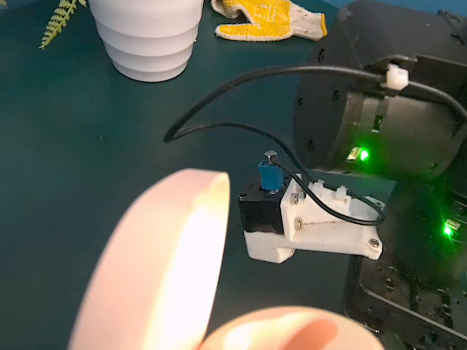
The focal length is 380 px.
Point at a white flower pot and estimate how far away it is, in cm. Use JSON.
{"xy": [148, 23], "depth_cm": 38.6}
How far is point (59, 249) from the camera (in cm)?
30.8
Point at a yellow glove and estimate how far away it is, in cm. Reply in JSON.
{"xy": [277, 17], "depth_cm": 58.7}
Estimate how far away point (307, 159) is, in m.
0.17
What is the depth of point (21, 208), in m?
0.33
